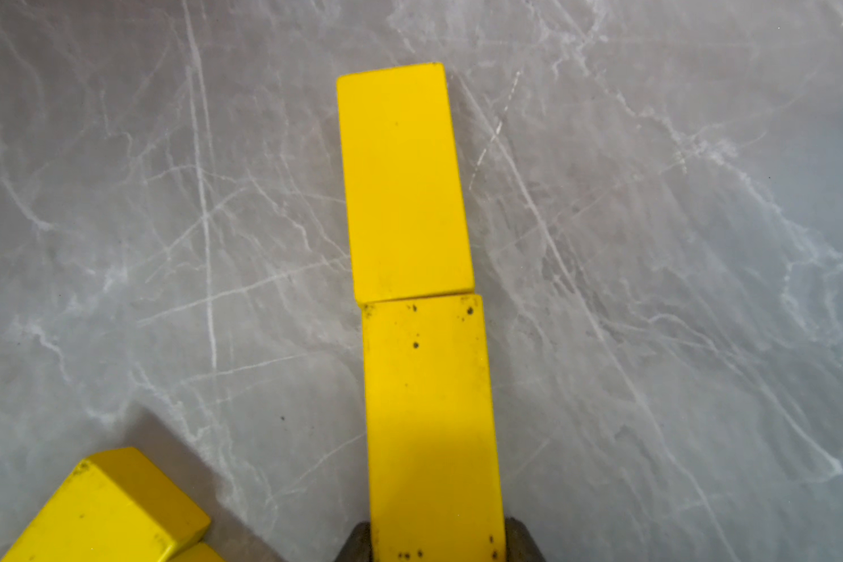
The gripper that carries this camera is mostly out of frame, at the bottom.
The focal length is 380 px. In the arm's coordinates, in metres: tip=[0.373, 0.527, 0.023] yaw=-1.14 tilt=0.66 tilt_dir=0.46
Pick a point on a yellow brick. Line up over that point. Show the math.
Yellow brick: at (436, 498)
Spot straight below the gripper: (444, 544)
Gap right in the picture ~ -0.001 m
Gap up in the picture ~ 0.012 m
Picture right, in the arm's axes = (cos(yaw), sin(yaw)) = (cos(-1.14), sin(-1.14)) = (0.418, -0.909)
Picture up, in the arm's axes = (-sin(yaw), cos(yaw)) = (0.909, 0.418)
Move = gap right * picture right + gap up * picture up = -0.001 * (0.418, -0.909) + 0.012 * (0.909, 0.418) = (0.010, 0.006) m
New position = tip + move = (0.373, 0.527) + (0.010, 0.006) = (0.383, 0.533) m
Length of the move = sqrt(0.010**2 + 0.006**2) = 0.012 m
Lined up to begin with (within 0.02 m)? 0.012 < 0.02, so yes
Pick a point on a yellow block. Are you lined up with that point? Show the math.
Yellow block: at (402, 184)
Spot straight below the gripper: (444, 544)
Gap right in the picture ~ -0.011 m
Gap up in the picture ~ 0.086 m
Picture right, in the arm's axes = (cos(yaw), sin(yaw)) = (cos(-1.14), sin(-1.14)) = (0.418, -0.909)
Picture up, in the arm's axes = (-sin(yaw), cos(yaw)) = (0.909, 0.418)
Move = gap right * picture right + gap up * picture up = -0.011 * (0.418, -0.909) + 0.086 * (0.909, 0.418) = (0.074, 0.046) m
New position = tip + move = (0.373, 0.527) + (0.074, 0.046) = (0.447, 0.573) m
Length of the move = sqrt(0.074**2 + 0.046**2) = 0.087 m
Lined up (within 0.02 m)? 0.087 >= 0.02, so no
